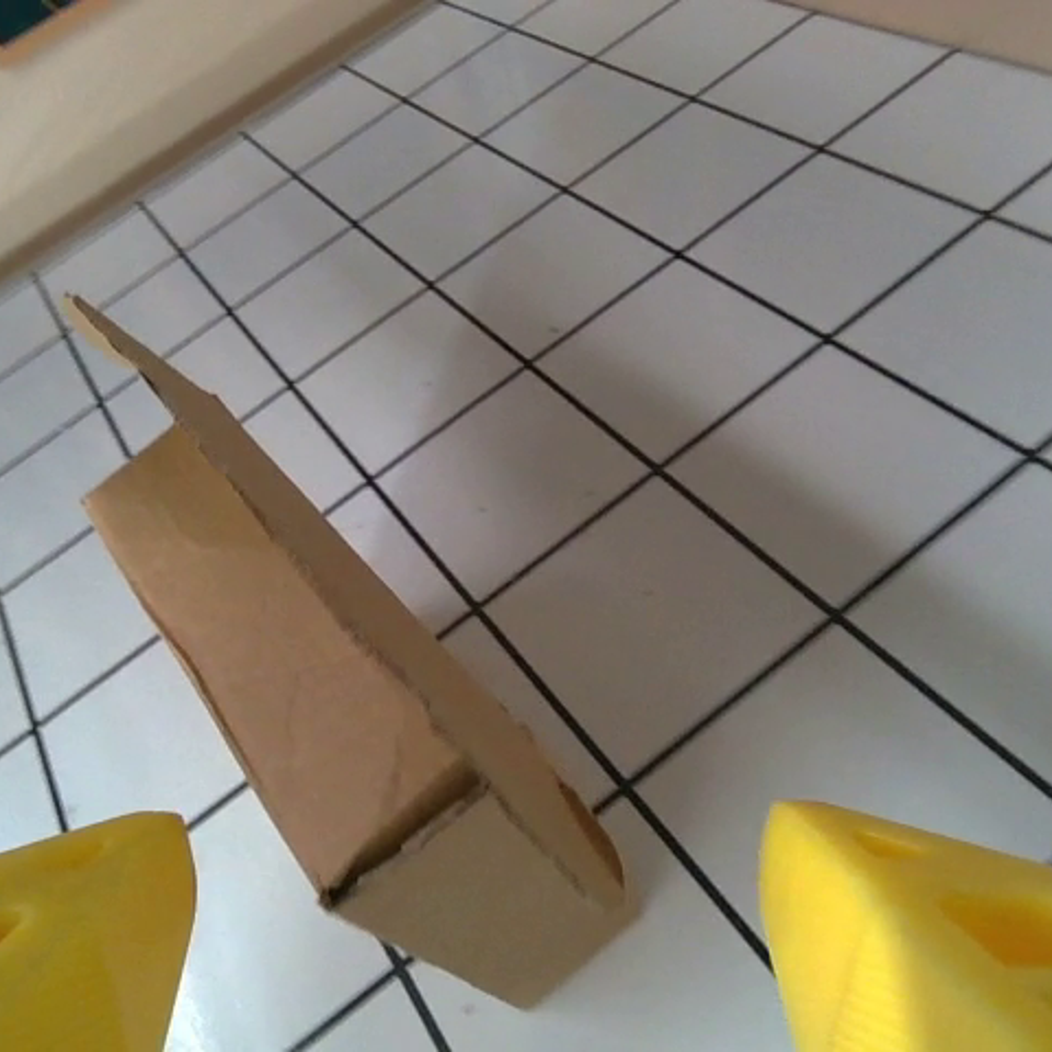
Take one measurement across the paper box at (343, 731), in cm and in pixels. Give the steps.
True span ≈ 20.6 cm
Endpoints: (108, 479), (572, 975)
Span in the image = √((572 − 108)² + (975 − 479)²) = 679 px
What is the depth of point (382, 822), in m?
0.165
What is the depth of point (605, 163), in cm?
51.6
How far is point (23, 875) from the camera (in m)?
0.075
